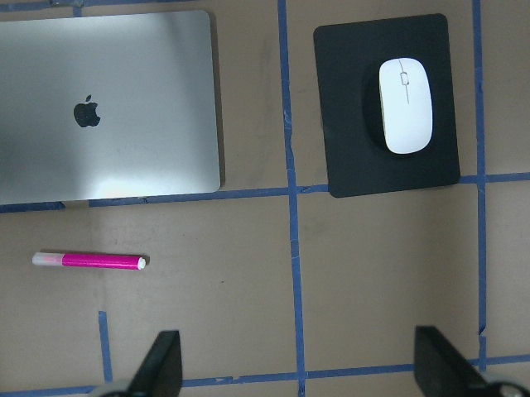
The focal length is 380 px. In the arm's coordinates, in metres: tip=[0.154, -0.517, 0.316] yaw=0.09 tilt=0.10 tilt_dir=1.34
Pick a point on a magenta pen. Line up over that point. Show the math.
Magenta pen: at (129, 262)
Where the gripper would land: (271, 243)
Gap right in the image: about -0.170 m
Gap up in the image: about -0.018 m
Image right, in the arm's axes = (cos(yaw), sin(yaw)) = (cos(0.09), sin(0.09)) = (0.996, 0.090)
Image up, in the arm's axes = (-sin(yaw), cos(yaw)) = (-0.090, 0.996)
Move = gap right * image right + gap up * image up = -0.170 * (0.996, 0.090) + (-0.018) * (-0.090, 0.996) = (-0.168, -0.033) m
Target = tip + move = (0.154, -0.517) + (-0.168, -0.033) = (-0.014, -0.550) m
Distance to move = sqrt((-0.168)^2 + (-0.033)^2) = 0.171 m
Lined up before moving (within 0.02 m)? 0.171 >= 0.02, so no
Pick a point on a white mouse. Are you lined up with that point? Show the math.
White mouse: at (403, 83)
Where the gripper would land: (271, 243)
Gap right in the image: about 0.155 m
Gap up in the image: about 0.185 m
Image right, in the arm's axes = (cos(yaw), sin(yaw)) = (cos(0.09), sin(0.09)) = (0.996, 0.090)
Image up, in the arm's axes = (-sin(yaw), cos(yaw)) = (-0.090, 0.996)
Move = gap right * image right + gap up * image up = 0.155 * (0.996, 0.090) + 0.185 * (-0.090, 0.996) = (0.138, 0.198) m
Target = tip + move = (0.154, -0.517) + (0.138, 0.198) = (0.292, -0.319) m
Distance to move = sqrt(0.138^2 + 0.198^2) = 0.241 m
Lined up (within 0.02 m)? 0.241 >= 0.02, so no
